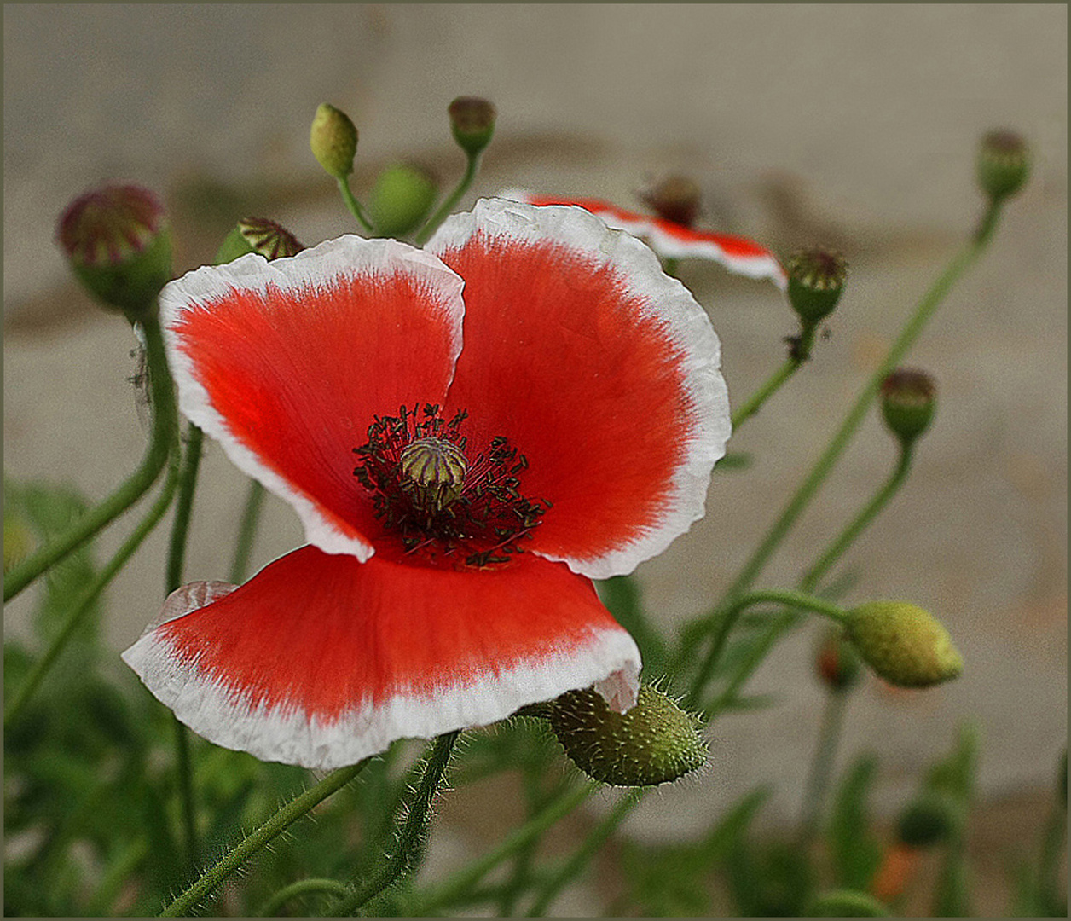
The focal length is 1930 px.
Out of pixel (x=523, y=254) and the poppy petal @ (x=376, y=653), the one further from the camera is pixel (x=523, y=254).
The camera is separated from the red and white poppy flower @ (x=436, y=473) by 23 cm.
In camera coordinates, pixel (x=512, y=408) has a depth of 25 cm.
The direct distance between the red and white poppy flower @ (x=436, y=473) and the poppy petal @ (x=376, y=653) works out to 3 cm.
